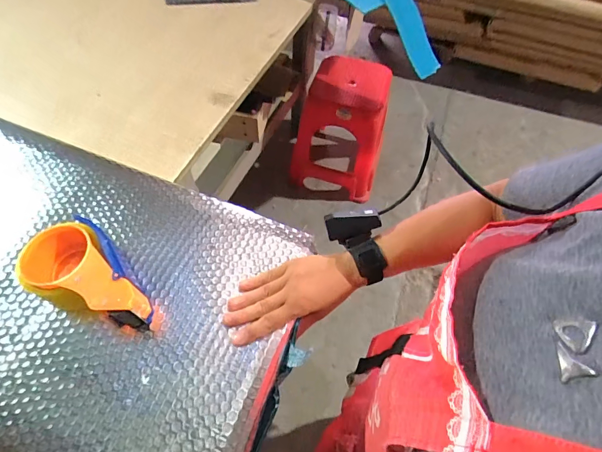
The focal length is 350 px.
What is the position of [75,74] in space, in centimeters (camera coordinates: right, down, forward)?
(-49.0, -32.9, 76.5)

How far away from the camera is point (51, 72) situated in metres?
0.77

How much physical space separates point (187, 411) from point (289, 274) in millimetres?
186

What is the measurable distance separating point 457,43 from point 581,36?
579 mm

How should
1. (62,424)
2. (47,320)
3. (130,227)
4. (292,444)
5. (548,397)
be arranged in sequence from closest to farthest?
(548,397) → (62,424) → (47,320) → (130,227) → (292,444)

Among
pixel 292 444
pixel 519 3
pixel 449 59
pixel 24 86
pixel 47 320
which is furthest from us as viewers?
pixel 449 59

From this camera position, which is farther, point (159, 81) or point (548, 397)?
point (159, 81)

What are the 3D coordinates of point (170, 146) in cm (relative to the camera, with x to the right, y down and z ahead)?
(-25.6, -15.7, 69.4)

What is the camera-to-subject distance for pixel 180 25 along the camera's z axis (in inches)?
33.61

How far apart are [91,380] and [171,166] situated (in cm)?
39.7

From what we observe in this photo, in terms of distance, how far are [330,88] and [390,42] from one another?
118.4 centimetres

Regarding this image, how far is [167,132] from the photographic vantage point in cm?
72.0

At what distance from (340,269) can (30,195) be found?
0.45 metres

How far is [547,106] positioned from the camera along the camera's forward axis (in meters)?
2.06

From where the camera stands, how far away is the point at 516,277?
255 mm

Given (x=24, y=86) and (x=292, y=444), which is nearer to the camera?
(x=24, y=86)

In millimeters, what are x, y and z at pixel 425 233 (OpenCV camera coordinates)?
(155, 10, 438)

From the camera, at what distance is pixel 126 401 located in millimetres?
382

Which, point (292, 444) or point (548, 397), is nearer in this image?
point (548, 397)

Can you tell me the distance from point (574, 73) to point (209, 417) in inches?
93.82

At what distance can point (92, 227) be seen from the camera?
425 millimetres

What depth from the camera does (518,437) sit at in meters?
0.20

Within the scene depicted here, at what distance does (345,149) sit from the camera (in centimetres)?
188.1
